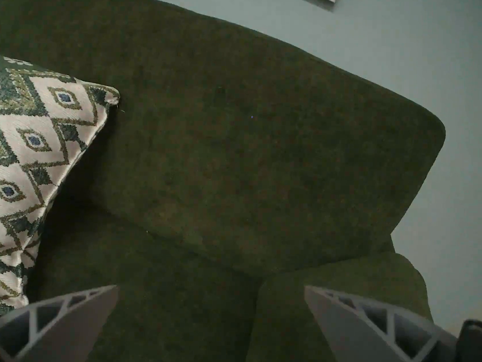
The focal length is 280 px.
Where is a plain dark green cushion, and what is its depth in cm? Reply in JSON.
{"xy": [246, 151], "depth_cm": 49.2}
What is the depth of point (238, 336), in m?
0.500
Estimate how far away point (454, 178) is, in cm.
77.4
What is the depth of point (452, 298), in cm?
106.2
